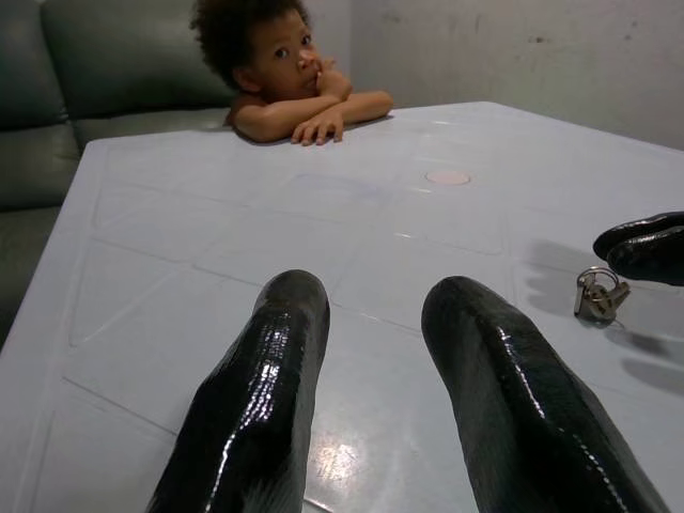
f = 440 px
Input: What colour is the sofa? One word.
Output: Green
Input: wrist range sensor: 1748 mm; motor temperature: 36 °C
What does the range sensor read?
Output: 1748 mm
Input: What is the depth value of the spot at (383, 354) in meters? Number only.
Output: 0.225
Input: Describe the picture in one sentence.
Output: A child leans on a white table with folded arms, with a sofa and a wall behind, while two shiny black gripper fingers reach in from the bottom and a small bunch of keys lies on the right near another shiny black object.
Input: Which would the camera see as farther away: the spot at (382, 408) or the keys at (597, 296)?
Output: keys at (597, 296)
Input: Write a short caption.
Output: A child watches from across the table as a black gripper hovers near some keys.
